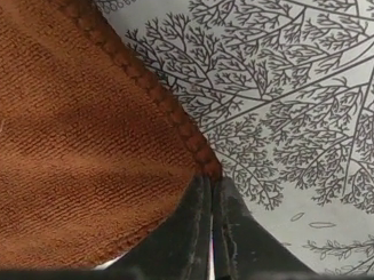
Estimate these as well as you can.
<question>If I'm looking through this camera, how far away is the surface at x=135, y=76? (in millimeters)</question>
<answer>~150 mm</answer>
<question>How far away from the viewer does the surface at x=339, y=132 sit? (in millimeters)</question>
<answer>~155 mm</answer>
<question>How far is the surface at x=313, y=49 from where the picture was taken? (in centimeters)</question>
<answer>~14.1 cm</answer>
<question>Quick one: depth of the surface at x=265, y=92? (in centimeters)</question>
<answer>~15.1 cm</answer>
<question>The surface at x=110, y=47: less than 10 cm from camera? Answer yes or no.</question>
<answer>no</answer>
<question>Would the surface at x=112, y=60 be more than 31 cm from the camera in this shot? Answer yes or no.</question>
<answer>no</answer>
